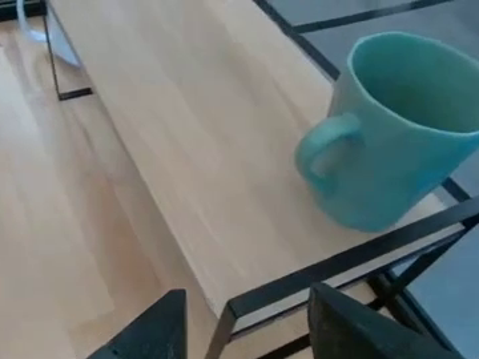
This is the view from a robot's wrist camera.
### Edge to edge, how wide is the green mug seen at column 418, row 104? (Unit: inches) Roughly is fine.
About 3in across.

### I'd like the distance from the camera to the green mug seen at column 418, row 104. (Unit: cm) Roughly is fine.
Looks like 26cm.

